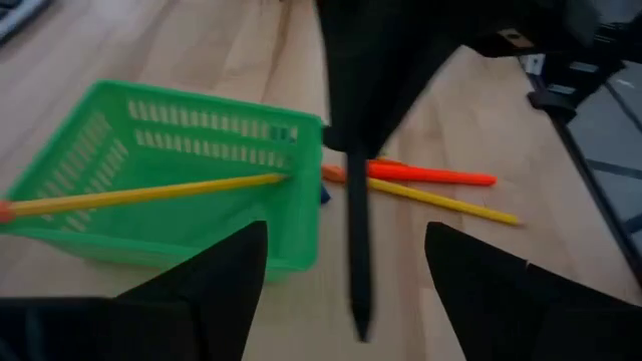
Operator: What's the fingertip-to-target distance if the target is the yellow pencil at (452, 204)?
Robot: 19.1cm.
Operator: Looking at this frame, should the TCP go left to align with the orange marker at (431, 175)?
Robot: Nope.
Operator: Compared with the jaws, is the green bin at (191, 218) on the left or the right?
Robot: Left.
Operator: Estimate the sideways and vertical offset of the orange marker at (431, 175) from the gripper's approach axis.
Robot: 8.5cm to the right; 3.6cm down.
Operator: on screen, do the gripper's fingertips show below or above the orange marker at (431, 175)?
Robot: Below.
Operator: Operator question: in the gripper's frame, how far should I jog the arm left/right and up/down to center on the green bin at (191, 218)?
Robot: 10.2cm to the left; 4.4cm down.
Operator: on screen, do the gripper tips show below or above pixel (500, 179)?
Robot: Below.
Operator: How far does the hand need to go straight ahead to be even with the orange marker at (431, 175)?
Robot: 17.5cm.
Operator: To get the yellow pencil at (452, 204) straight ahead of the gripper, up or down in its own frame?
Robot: Down.
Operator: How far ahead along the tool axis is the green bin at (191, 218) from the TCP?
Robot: 10.6cm.
